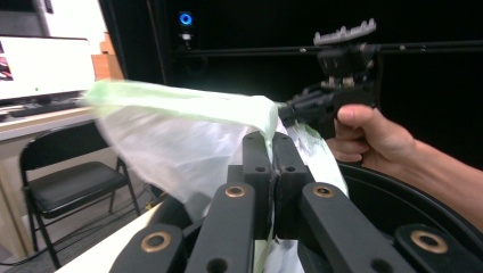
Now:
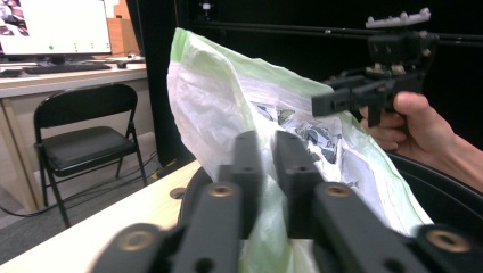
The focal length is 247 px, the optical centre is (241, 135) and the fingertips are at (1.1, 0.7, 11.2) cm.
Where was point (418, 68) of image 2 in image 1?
[369, 79]
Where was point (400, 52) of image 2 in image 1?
[346, 66]
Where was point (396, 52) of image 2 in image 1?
[343, 66]
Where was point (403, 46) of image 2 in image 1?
[347, 59]
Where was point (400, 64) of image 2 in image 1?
[351, 76]
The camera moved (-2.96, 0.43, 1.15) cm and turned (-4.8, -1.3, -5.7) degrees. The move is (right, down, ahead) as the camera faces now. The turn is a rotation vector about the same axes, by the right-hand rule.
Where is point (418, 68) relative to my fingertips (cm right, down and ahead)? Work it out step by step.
Same point in image 1: (369, 79)
Lens distortion: small
Without the rotation = (369, 79) rotated by (4.8, 1.3, 5.7) degrees = (385, 70)
Shift in x = 385 - 418 = -33 px
Pixels from centre = 385 - 241 = 144 px
Depth = (focal length × move right - pixels from centre × move ahead) / shift = (247 × (-2.96) - 144 × 1.15) / (-33) = (-731.12 - 165.6) / (-33) = -896.72 / (-33) = 27.2 cm
Right of the camera ≈ 19.8 cm
Down from the camera ≈ -7.5 cm
From the fingertips = (right, down, depth) - fingertips = (19.8, -7.5, 27.2) - (1.1, 0.7, 11.2) = (18.7, -8.2, 16.0) cm
Between the fingers? no
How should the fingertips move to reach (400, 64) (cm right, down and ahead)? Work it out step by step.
Same point in image 1: (351, 76)
Lens distortion: small
Without the rotation = (351, 76) rotated by (4.8, 1.3, 5.7) degrees = (367, 65)
Shift in x = 367 - 400 = -33 px
Pixels from centre = 367 - 241 = 126 px
Depth = (focal length × move right - pixels from centre × move ahead) / shift = (247 × (-2.96) - 126 × 1.15) / (-33) = (-731.12 - 144.9) / (-33) = -876.02 / (-33) = 26.5 cm
Right of the camera ≈ 17.3 cm
Down from the camera ≈ -7.8 cm
From the fingertips = (right, down, depth) - fingertips = (17.3, -7.8, 26.5) - (1.1, 0.7, 11.2) = (16.2, -8.5, 15.3) cm
Between the fingers? no
